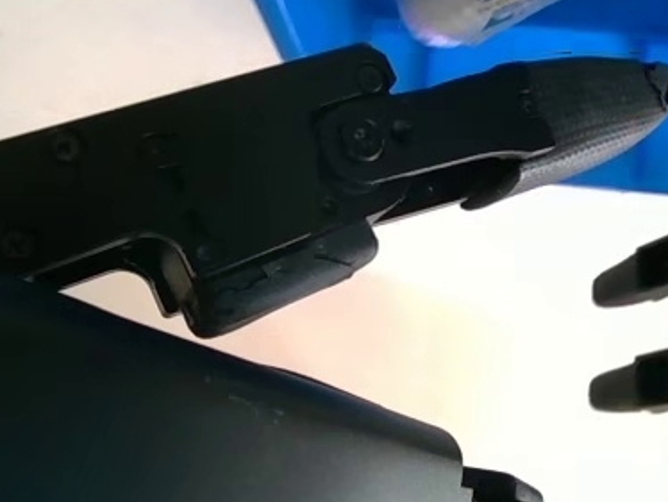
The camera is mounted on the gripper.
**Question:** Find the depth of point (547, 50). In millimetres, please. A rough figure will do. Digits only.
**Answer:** 284

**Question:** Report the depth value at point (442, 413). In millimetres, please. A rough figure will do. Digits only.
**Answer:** 1007

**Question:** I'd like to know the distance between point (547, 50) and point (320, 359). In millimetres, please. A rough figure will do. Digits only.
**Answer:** 730

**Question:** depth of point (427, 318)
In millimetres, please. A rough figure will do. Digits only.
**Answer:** 1031

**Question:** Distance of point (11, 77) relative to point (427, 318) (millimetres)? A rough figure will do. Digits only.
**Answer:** 716

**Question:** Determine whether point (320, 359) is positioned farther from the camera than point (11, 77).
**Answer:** Yes

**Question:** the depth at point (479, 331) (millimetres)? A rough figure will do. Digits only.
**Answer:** 1049

